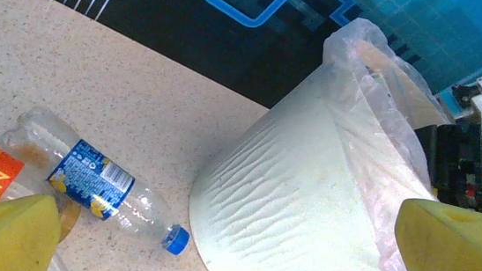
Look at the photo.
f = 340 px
Which way do you shift the gripper sideways to widen the gap between it and the thin plastic liner?
[1] right [2] left
[2]
Which 3D move takes the blue-labelled bottle near (x=42, y=140) to the thin plastic liner near (x=367, y=76), stated as camera left/right, up/down and forward/back distances?
[1] right: 314 mm, then up: 64 mm, then back: 49 mm [2] left: 314 mm, then up: 64 mm, then back: 49 mm [3] left: 314 mm, then down: 64 mm, then back: 49 mm [4] right: 314 mm, then down: 64 mm, then back: 49 mm
[1]
